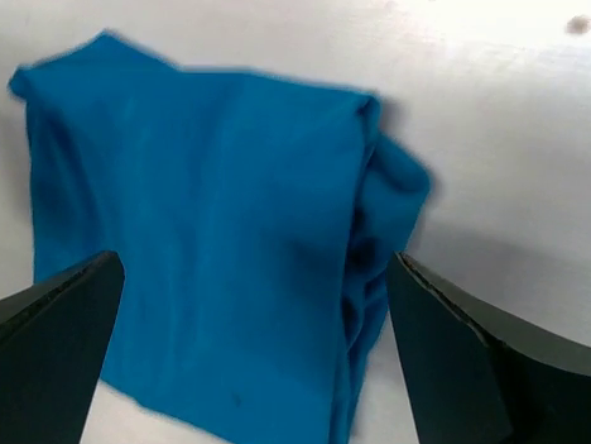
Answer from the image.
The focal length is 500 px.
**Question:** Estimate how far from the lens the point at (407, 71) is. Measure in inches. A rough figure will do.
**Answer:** about 9 inches

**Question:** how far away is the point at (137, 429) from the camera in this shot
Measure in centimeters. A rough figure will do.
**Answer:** about 36 centimeters

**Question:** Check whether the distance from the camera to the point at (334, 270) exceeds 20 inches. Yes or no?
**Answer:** no

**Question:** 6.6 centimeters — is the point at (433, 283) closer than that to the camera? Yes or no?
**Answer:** no

